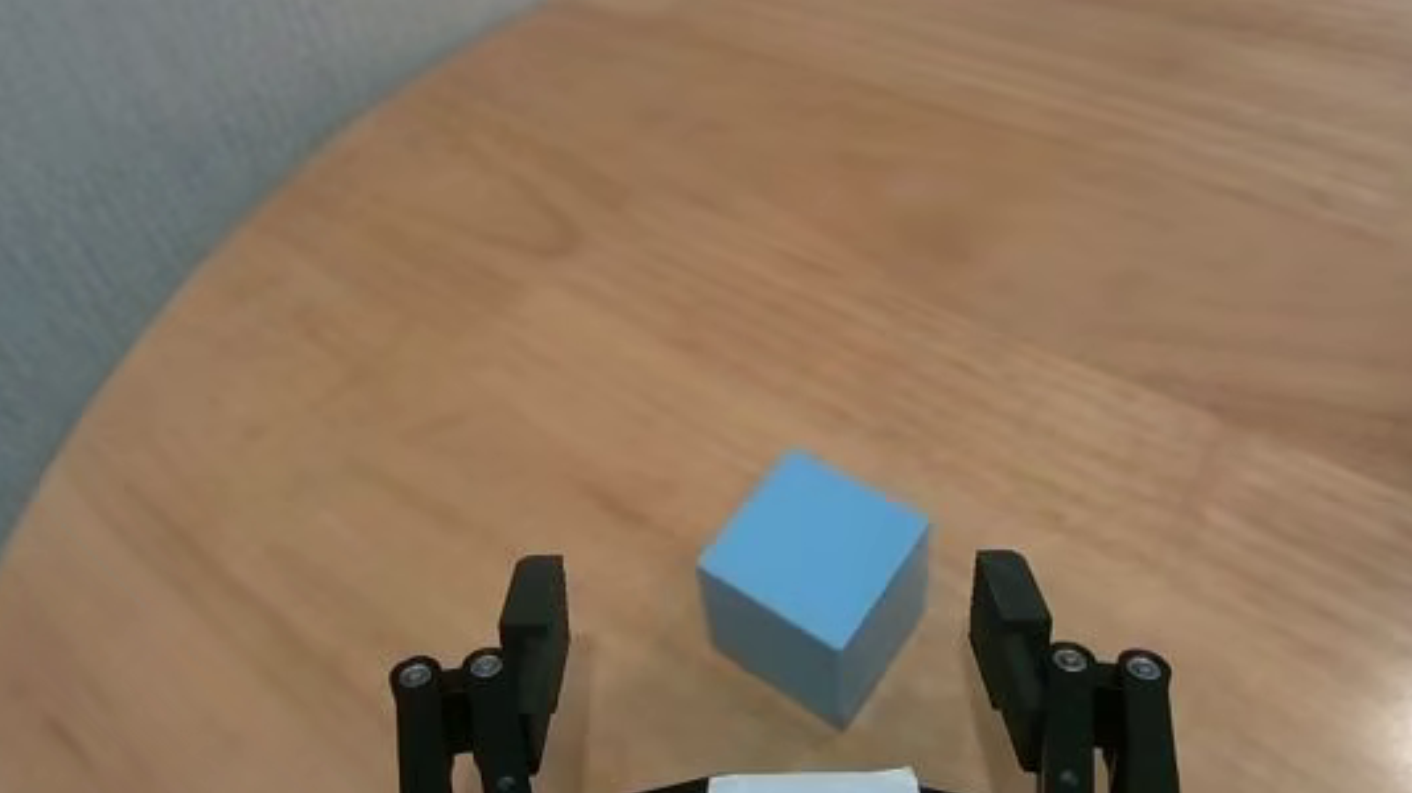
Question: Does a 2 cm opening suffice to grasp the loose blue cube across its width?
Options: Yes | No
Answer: No

